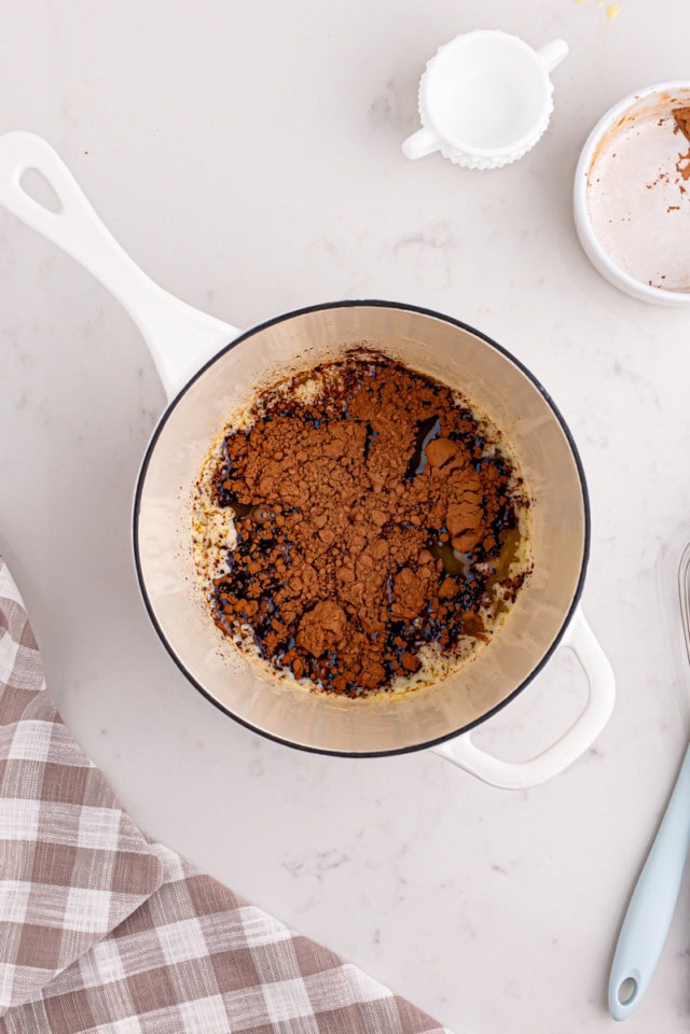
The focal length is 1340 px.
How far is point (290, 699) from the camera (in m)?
0.652
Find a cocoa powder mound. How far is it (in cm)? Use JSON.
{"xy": [363, 524], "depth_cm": 64.9}
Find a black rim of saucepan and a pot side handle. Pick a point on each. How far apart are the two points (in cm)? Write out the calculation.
Black rim of saucepan: at (362, 306), depth ≈ 59.2 cm
Pot side handle: at (565, 741), depth ≈ 60.3 cm
Offset across the image ≈ 21.4 cm
Depth offset = 60.3 − 59.2 = 1.1 cm
Straight-line distance = √(offset across the image² + depth offset²) = √(21.4² + 1.1²) = 21.4 cm
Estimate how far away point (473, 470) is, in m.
0.660
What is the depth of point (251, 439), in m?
0.665
